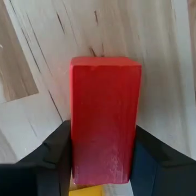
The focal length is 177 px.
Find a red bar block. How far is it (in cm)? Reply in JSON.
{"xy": [105, 119], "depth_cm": 7.6}
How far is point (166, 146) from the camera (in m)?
0.073
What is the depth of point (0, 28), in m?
0.091
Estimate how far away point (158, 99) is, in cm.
10.4
